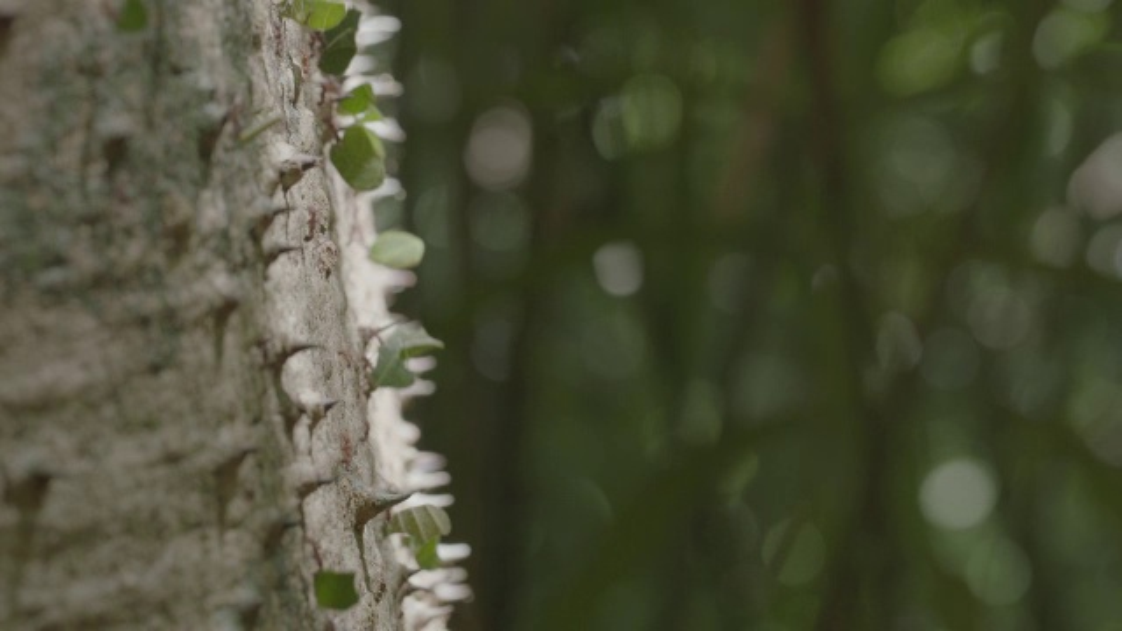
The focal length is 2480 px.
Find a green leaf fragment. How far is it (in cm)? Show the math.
Position in the image: (400, 353)
Edge pixels: (376, 386), (425, 330)
Span in pixels = √((425 - 376)² + (386 - 330)²) = 74 px
Real span ≈ 1.9 cm
Distance from the camera = focal length × real span / span in pixels = 2480 × 1.9 / 74 = 63.7 cm
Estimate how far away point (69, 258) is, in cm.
53.5
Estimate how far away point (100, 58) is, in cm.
54.2
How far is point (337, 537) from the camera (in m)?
0.582
